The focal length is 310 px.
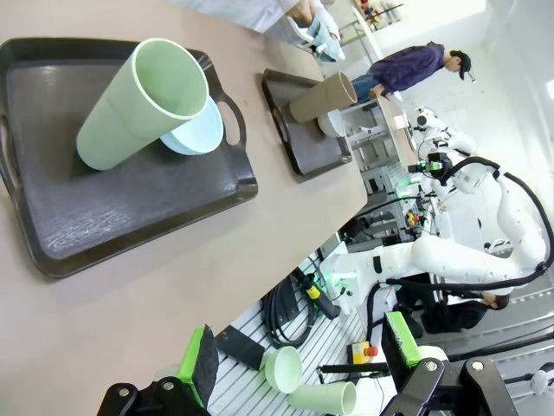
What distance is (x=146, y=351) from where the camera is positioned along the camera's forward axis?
329 mm

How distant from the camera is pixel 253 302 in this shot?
504 millimetres

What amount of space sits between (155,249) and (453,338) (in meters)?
4.024

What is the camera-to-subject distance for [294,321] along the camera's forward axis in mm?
826

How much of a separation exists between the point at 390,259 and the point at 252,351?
53.9 centimetres

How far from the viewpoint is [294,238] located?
653 mm

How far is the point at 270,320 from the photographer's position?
73.2 centimetres

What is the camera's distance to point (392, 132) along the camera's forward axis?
2.170 metres

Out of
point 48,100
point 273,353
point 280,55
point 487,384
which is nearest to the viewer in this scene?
point 487,384

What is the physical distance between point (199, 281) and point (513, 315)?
4.125 meters

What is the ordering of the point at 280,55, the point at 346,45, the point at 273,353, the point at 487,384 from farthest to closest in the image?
the point at 346,45, the point at 280,55, the point at 273,353, the point at 487,384

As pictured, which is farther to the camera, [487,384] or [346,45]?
[346,45]

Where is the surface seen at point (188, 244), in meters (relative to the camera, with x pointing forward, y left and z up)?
(0.426, 0.122, -0.044)

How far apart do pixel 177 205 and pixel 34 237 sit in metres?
0.206

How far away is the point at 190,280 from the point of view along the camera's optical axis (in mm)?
414

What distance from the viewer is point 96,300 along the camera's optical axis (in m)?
0.297

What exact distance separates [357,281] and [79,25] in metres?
1.000

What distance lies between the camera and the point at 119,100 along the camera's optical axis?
0.775 ft

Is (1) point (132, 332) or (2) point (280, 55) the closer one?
(1) point (132, 332)

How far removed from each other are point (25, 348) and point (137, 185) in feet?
0.792

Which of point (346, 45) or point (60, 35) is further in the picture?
point (346, 45)

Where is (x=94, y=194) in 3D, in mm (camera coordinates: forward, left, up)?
(323, 209, 21)

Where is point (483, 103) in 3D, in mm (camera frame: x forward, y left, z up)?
(3788, -3088, 1628)
